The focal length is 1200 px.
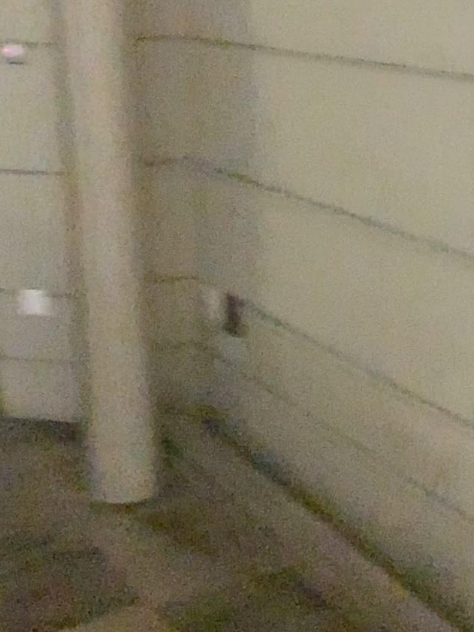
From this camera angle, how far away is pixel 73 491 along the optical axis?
136 inches

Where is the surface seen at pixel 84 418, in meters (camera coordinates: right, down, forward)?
(-0.42, 0.28, 3.37)

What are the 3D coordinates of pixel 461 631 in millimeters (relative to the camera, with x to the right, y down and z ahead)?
(531, 743, 2857)

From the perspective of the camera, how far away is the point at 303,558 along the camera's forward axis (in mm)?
2956

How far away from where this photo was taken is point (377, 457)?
10.0 feet

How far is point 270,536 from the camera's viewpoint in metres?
3.12

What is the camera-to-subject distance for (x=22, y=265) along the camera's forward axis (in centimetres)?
381

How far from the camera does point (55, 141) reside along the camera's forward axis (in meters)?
3.28

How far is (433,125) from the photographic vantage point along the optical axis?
2580mm

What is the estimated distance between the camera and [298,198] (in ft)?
10.3

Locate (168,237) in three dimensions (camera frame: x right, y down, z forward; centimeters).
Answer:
(-22, -26, 389)

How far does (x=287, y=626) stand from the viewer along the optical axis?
2770 millimetres
